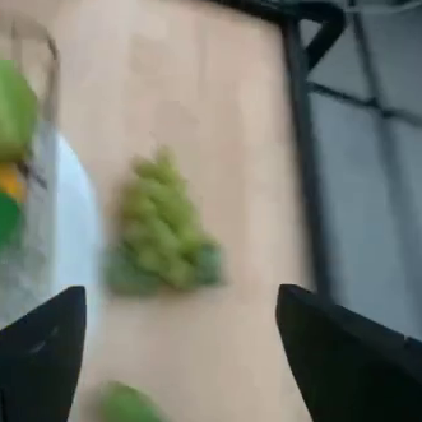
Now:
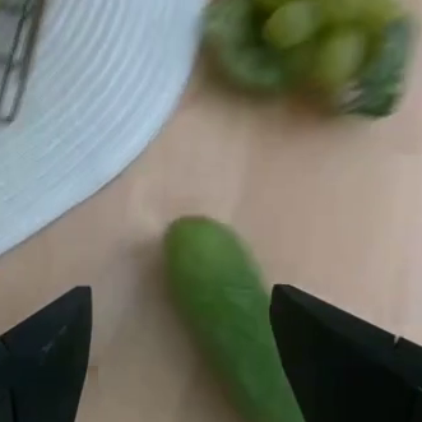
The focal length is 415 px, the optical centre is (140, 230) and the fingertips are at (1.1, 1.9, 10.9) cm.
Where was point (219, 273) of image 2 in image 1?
[135, 418]
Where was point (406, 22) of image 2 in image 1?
[211, 244]
